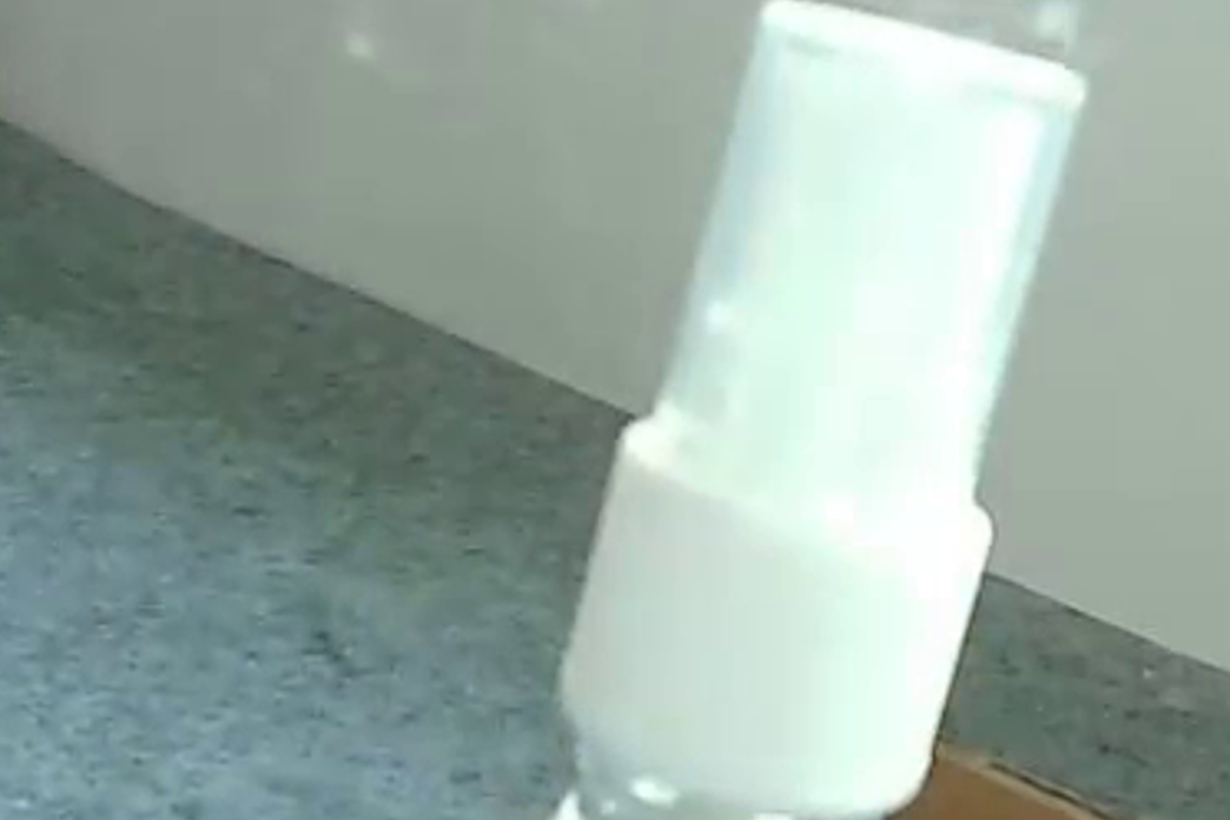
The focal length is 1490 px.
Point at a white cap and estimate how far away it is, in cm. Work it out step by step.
Pixel: (791, 530)
Edge pixels: (723, 803), (926, 32)
Apparent span = sqrt((926 - 723)**2 + (803 - 32)**2) = 797 px
Physical span ~ 4.3 cm
Distance = focal length * physical span / apparent span = 1490 * 4.3 / 797 = 8.0 cm
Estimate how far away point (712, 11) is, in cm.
48.9
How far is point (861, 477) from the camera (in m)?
0.080
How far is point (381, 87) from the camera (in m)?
0.572
